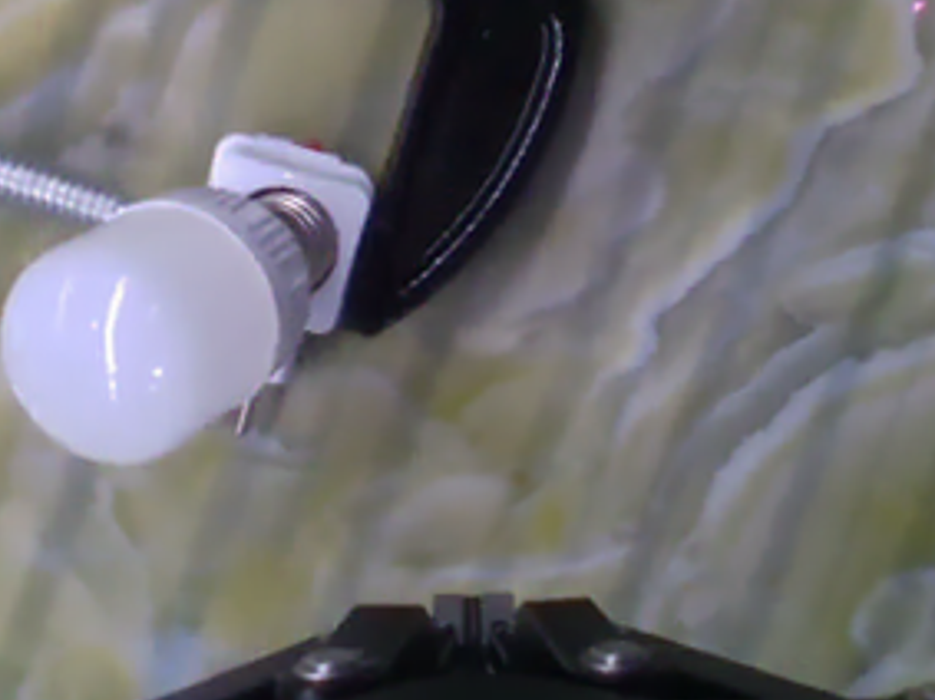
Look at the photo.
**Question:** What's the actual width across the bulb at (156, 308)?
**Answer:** approx. 4.5cm

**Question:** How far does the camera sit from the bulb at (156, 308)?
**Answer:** approx. 29.5cm

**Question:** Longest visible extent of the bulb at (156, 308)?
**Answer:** approx. 6.6cm

